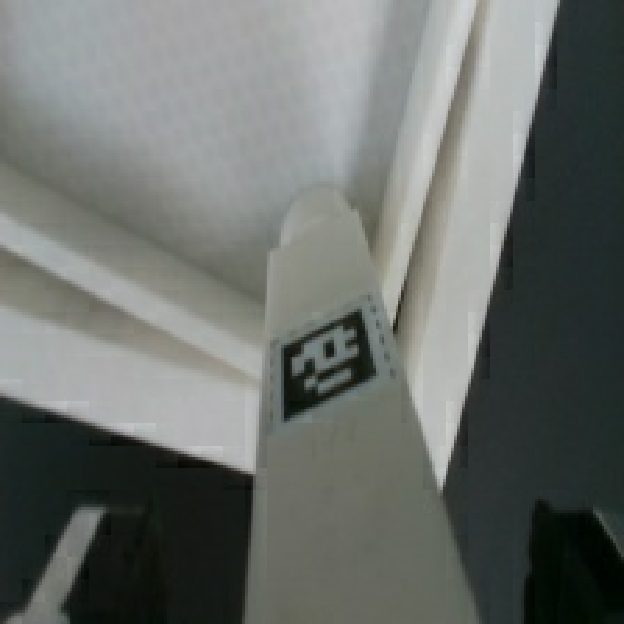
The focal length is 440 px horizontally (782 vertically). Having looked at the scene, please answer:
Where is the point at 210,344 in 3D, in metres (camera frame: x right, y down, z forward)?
(-0.037, 0.007, 0.154)

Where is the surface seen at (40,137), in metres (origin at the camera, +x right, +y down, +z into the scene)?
(-0.103, -0.035, 0.164)

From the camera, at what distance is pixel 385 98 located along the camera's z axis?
0.168 meters

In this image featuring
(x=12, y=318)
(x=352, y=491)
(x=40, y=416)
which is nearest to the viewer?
(x=352, y=491)

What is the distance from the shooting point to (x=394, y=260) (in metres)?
0.155

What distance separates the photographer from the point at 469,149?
14.6 centimetres

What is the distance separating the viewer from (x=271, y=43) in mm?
161

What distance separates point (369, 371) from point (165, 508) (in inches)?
5.73

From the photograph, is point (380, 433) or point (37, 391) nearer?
point (380, 433)

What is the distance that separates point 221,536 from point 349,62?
0.440 feet

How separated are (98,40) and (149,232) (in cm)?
4.2

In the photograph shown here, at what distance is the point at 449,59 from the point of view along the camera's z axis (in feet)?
0.453

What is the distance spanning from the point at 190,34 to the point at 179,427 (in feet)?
0.263

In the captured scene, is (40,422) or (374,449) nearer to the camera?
(374,449)

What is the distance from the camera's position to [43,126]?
0.164 m

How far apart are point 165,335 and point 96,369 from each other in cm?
2.4

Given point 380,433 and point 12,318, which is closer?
point 380,433

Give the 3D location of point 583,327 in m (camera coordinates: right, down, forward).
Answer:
(0.119, 0.005, 0.196)

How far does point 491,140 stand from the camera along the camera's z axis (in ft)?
0.476

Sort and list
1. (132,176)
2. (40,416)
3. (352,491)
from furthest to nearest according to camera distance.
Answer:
(40,416) > (132,176) > (352,491)

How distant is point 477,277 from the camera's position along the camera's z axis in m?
0.154

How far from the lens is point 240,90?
16.4cm

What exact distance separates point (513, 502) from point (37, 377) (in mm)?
206
